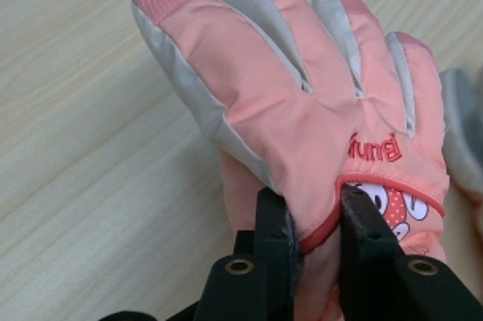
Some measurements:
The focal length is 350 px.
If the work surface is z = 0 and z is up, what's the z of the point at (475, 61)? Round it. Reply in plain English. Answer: Its height is 0cm.
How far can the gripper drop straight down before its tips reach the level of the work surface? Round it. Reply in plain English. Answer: The drop is 7cm.
